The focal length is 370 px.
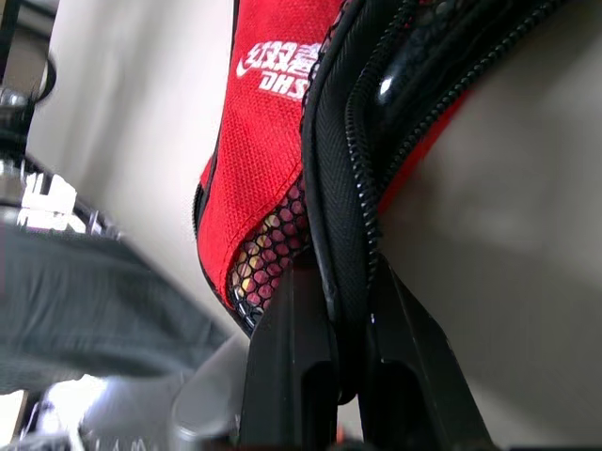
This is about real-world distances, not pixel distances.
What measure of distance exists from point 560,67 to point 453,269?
0.053 m

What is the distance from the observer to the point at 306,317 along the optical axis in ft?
0.211

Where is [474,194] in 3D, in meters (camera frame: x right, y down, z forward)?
(0.046, -0.008, 0.095)

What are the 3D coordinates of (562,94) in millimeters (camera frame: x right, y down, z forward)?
(60, -29, 83)

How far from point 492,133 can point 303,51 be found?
5.6 cm

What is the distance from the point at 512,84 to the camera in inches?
3.44

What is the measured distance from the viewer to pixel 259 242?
9.1 centimetres

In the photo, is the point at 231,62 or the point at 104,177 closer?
the point at 231,62

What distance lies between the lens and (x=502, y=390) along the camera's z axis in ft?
0.291

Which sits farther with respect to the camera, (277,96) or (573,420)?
(277,96)

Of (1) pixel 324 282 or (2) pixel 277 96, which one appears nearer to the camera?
(1) pixel 324 282

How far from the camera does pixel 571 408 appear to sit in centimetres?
8.1

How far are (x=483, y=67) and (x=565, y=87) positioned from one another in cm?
1.9

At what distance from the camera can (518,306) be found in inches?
3.46

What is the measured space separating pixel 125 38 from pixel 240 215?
0.266 meters

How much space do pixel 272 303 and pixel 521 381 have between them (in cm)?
6.4

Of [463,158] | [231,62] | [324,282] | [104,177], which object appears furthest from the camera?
[104,177]

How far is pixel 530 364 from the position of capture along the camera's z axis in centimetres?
8.6

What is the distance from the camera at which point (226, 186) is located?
106mm

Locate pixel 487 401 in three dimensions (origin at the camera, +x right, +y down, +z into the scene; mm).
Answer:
(47, 44, 91)

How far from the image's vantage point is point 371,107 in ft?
0.266

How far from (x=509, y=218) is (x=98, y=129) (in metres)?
0.322

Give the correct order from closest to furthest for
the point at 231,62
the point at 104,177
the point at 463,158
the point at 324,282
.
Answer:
1. the point at 324,282
2. the point at 463,158
3. the point at 231,62
4. the point at 104,177
